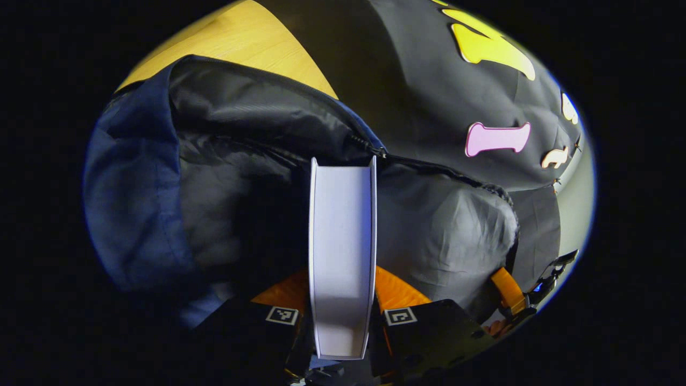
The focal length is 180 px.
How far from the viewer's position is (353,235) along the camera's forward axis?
0.316ft

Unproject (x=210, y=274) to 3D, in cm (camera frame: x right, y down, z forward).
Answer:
(-10.8, 7.5, 9.1)

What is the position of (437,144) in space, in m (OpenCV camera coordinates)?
(0.299, -0.178, 0.464)

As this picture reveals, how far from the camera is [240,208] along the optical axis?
0.127 metres

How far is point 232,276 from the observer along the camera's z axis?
0.343 ft

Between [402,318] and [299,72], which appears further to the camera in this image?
[299,72]

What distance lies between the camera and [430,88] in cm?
26.8

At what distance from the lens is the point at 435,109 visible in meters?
0.331

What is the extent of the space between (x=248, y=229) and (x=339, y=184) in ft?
0.307

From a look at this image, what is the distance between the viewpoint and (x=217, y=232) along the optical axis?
108 millimetres

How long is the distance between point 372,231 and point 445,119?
43.4 cm

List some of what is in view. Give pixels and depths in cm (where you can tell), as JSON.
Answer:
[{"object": "white-covered book", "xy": [341, 251], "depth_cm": 9.4}, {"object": "pale wooden table", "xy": [241, 36]}]

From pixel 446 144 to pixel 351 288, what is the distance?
21.26 inches

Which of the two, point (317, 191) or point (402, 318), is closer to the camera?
point (402, 318)

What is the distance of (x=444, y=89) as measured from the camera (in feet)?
0.837

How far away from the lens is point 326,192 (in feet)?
0.332

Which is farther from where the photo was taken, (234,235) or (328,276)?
(234,235)

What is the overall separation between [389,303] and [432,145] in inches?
21.30
